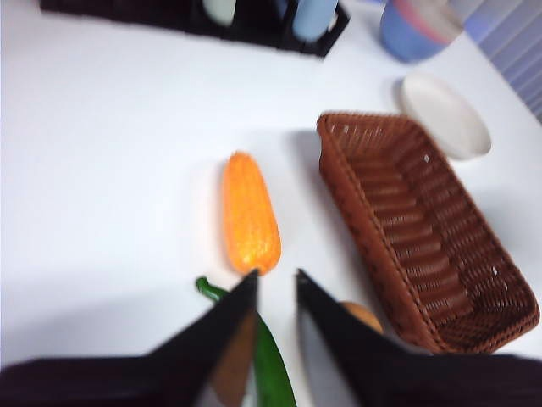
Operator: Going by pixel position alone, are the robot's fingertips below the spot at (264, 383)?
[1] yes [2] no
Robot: [2] no
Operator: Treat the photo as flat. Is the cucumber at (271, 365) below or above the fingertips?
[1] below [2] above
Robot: [1] below
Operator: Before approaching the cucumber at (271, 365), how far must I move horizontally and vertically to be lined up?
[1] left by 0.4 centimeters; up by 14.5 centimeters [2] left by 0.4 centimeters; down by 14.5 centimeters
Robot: [2] left by 0.4 centimeters; down by 14.5 centimeters
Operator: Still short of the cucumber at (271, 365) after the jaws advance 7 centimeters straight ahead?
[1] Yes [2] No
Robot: [1] Yes
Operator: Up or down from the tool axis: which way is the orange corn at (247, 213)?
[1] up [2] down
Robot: [2] down
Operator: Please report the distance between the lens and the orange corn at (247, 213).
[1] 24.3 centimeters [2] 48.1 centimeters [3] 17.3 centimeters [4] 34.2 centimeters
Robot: [4] 34.2 centimeters
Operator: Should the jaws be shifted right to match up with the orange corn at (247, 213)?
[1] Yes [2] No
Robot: [2] No
